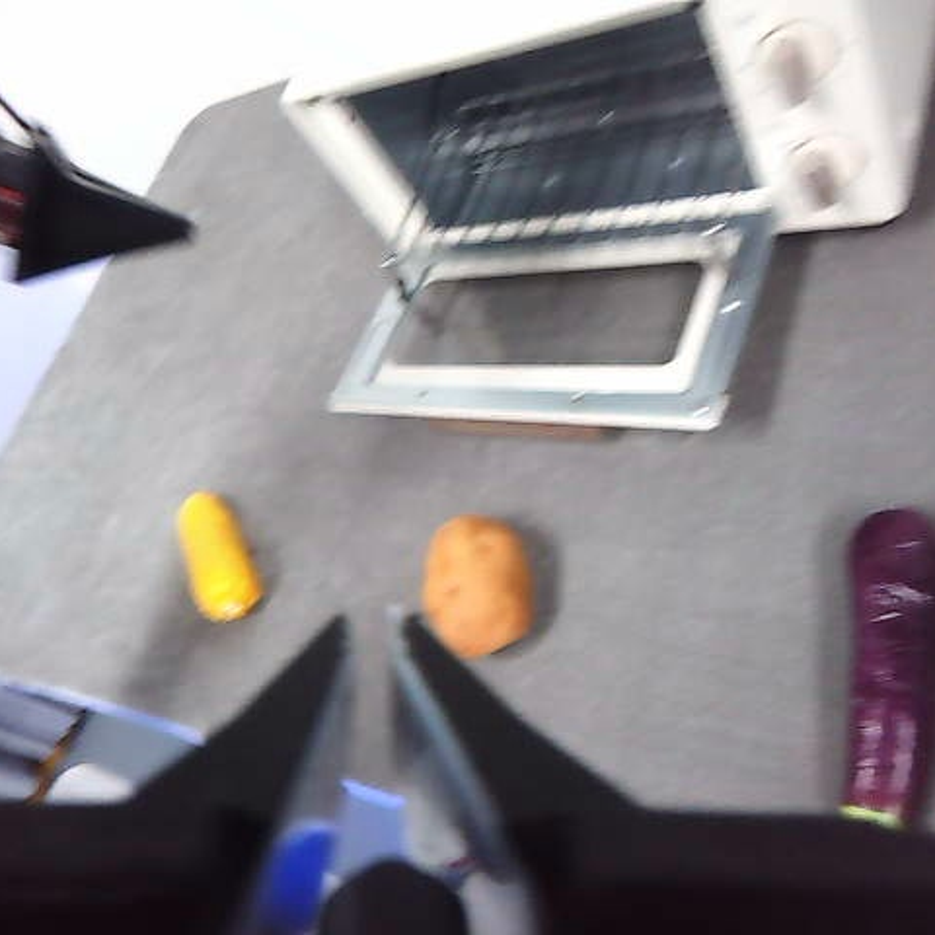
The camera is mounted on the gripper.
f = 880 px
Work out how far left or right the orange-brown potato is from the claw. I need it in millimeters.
56 millimeters right
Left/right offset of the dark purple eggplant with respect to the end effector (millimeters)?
223 millimeters right
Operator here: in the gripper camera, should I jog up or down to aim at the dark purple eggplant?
Down
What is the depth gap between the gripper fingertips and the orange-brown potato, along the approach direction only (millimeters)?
About 326 millimeters
